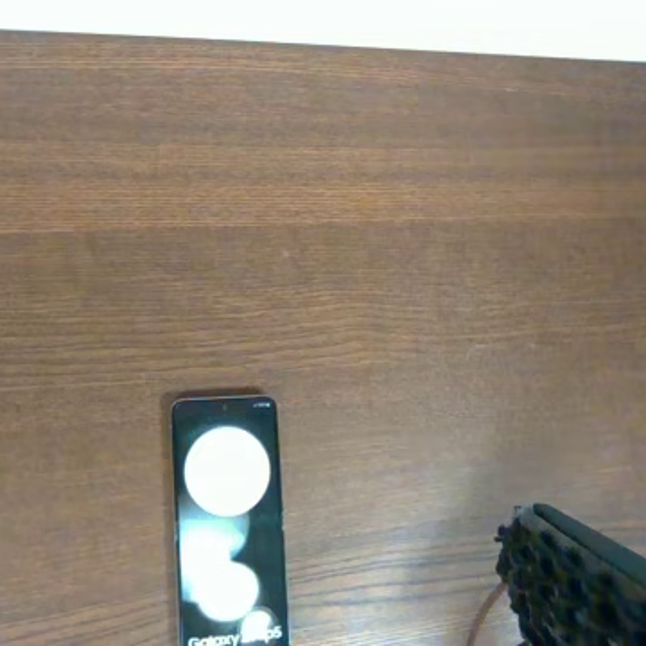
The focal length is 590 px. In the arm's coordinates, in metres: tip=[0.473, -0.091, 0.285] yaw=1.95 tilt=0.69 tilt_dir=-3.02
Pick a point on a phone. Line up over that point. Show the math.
Phone: at (228, 465)
Where the gripper would land: (151, 467)
Offset right in the image ≈ 0.050 m
Offset up in the image ≈ 0.002 m
Image right, in the arm's axes = (cos(yaw), sin(yaw)) = (cos(1.95), sin(1.95)) = (-0.370, 0.929)
Image up, in the arm's axes = (-sin(yaw), cos(yaw)) = (-0.929, -0.370)
Move = offset right × image right + offset up × image up = 0.050 × (-0.370, 0.929) + 0.002 × (-0.929, -0.370) = (-0.020, 0.046) m
New position = tip + move = (0.473, -0.091) + (-0.020, 0.046) = (0.453, -0.045) m
Length of the move = √((-0.020)² + 0.046²) = 0.050 m
Lined up before moving (within 0.02 m)? 0.050 ≥ 0.02, so no
